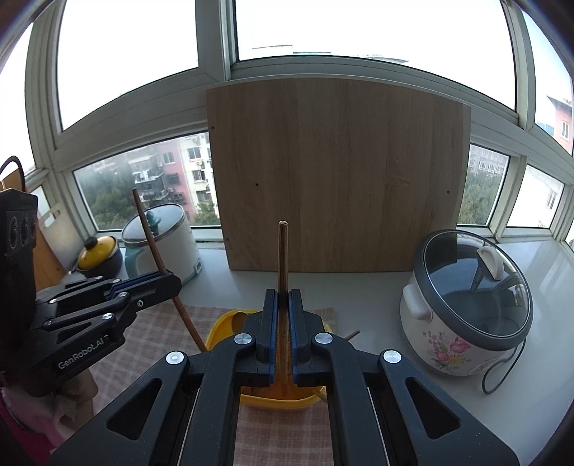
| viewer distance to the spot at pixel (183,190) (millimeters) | 575 |
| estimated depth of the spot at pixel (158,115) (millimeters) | 379 |
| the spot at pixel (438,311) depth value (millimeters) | 226 |
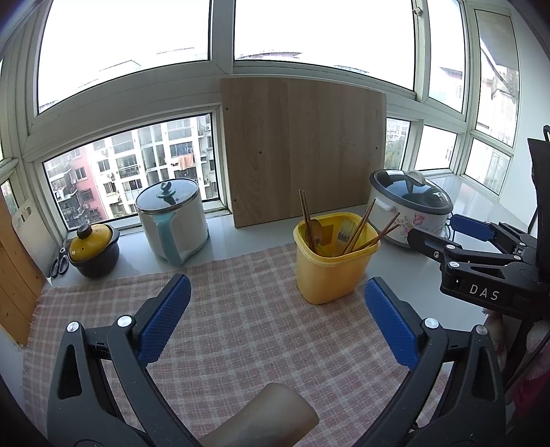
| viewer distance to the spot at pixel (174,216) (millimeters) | 407 |
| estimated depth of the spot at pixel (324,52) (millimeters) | 549 |
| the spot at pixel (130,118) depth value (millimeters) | 403 |
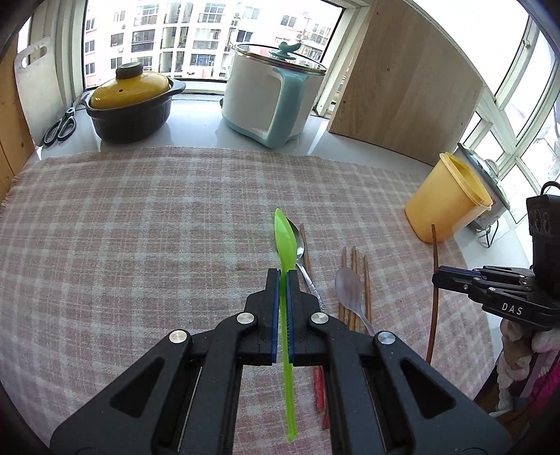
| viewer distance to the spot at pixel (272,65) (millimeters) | 249 |
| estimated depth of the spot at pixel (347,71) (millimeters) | 372 |
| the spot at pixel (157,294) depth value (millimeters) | 172 |
